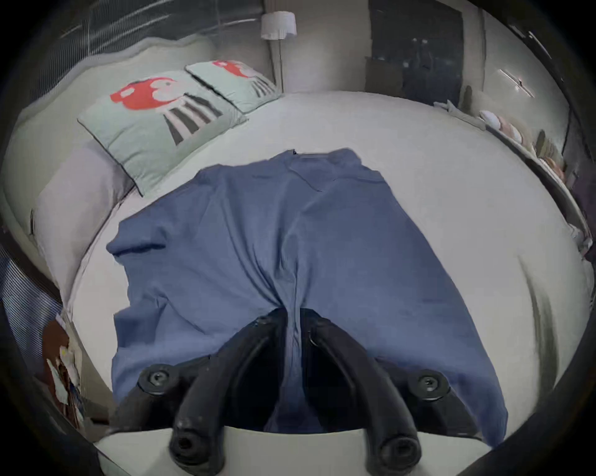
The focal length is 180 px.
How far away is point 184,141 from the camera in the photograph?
308mm

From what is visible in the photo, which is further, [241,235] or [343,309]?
[241,235]

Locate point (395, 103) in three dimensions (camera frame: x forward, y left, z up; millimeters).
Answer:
(616, -474, 662)

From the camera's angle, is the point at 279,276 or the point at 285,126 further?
the point at 285,126

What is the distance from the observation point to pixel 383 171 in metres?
0.222

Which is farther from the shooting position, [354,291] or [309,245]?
[309,245]

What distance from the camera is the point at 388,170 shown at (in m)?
0.223

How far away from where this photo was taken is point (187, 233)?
0.568ft

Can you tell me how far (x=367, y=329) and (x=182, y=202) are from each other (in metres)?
0.255

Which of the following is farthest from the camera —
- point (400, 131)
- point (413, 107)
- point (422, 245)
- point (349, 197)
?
point (413, 107)

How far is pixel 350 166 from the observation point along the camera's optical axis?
217 mm

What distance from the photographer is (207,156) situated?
33.0 cm

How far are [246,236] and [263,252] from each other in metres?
0.027

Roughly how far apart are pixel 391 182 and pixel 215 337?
0.255m

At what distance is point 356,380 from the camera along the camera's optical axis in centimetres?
4.9

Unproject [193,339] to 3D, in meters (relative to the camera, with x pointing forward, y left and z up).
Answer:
(0.106, 0.082, -0.079)

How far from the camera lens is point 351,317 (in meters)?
0.112

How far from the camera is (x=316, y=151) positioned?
0.275 metres

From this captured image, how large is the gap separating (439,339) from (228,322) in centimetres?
15.7

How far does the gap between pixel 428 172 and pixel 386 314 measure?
0.239 meters

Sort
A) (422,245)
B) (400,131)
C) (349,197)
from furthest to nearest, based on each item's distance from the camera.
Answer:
(400,131), (349,197), (422,245)

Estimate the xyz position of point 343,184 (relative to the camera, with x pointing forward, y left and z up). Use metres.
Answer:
(0.190, -0.050, 0.060)

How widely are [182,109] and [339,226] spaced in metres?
0.472
